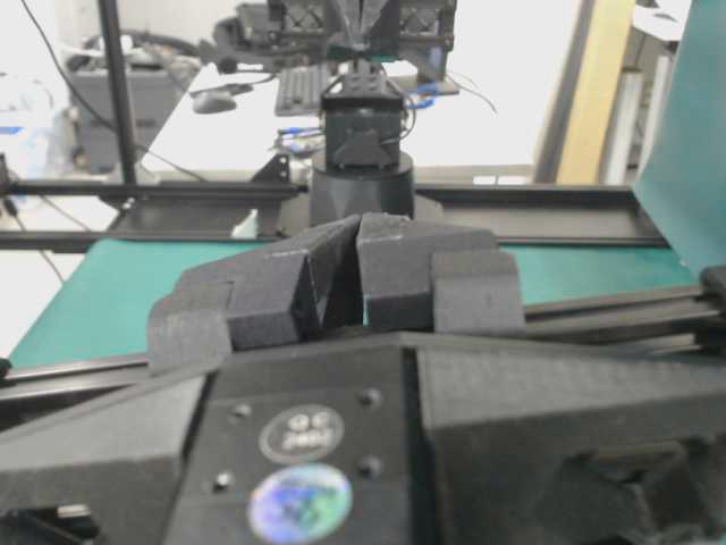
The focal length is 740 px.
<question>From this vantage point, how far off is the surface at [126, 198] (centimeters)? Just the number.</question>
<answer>93.1</answer>
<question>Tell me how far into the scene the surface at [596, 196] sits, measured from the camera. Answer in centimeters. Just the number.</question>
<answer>89.5</answer>
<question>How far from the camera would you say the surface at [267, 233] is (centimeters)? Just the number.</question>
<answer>82.9</answer>
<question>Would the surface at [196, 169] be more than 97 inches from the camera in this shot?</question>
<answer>nope</answer>
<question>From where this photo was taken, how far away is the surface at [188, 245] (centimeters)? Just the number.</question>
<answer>80.8</answer>
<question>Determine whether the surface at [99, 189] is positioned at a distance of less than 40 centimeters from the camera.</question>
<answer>nope</answer>
